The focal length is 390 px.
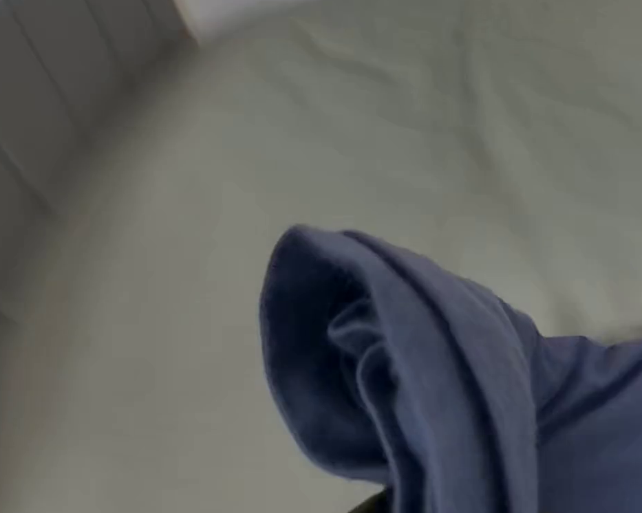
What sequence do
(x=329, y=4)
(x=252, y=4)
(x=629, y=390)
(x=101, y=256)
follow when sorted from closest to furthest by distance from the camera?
(x=629, y=390) → (x=101, y=256) → (x=329, y=4) → (x=252, y=4)

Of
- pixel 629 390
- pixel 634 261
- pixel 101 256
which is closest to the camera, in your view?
pixel 629 390

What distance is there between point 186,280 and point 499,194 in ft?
0.82

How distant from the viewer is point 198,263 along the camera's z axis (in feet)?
1.07

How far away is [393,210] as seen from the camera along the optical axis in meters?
0.26

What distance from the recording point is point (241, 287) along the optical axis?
28.4 cm

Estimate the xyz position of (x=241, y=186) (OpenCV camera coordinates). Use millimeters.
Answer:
(-76, -65, 366)

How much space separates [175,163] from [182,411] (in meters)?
0.33

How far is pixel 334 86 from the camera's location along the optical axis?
1.389 ft

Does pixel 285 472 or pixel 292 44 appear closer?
pixel 285 472

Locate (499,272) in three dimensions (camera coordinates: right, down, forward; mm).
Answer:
(97, 8, 199)

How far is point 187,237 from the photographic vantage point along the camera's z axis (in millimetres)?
357

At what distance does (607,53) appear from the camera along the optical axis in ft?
0.99

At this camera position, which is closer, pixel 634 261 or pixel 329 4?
pixel 634 261

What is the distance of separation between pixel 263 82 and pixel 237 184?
23.4 centimetres

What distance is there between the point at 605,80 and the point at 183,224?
417mm

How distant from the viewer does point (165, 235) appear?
1.247 feet

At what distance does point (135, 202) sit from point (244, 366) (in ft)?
1.06

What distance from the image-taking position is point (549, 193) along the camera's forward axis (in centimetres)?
21.7

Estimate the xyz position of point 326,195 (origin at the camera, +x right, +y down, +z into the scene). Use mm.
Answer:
(3, -46, 301)

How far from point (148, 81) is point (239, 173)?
1.783 ft

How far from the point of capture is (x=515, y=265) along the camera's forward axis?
0.646ft

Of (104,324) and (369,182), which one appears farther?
(104,324)
